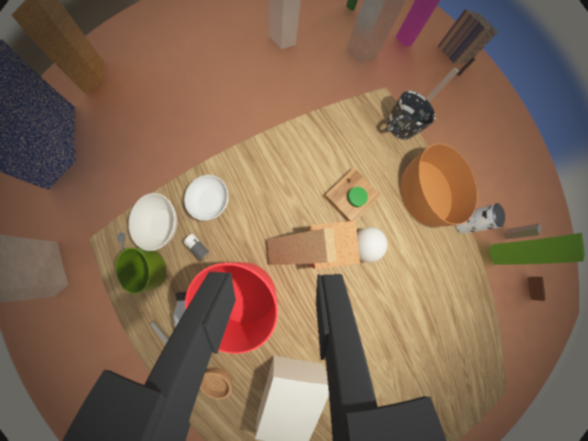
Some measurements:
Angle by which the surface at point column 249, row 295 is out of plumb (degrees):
90 degrees
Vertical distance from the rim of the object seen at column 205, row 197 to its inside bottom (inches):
1.0 inches
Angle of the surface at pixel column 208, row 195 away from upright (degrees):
89 degrees
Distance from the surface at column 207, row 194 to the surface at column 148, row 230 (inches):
6.0 inches
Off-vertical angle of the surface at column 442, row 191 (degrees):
90 degrees
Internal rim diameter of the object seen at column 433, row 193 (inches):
6.8 inches
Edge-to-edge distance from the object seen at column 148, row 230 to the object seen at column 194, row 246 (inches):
0.9 inches
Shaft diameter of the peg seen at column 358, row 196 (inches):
1.6 inches
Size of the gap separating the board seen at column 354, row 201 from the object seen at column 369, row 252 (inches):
0.7 inches
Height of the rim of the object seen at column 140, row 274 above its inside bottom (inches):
2.5 inches
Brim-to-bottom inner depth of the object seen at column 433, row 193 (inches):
3.3 inches
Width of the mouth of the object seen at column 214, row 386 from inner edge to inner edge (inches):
2.4 inches
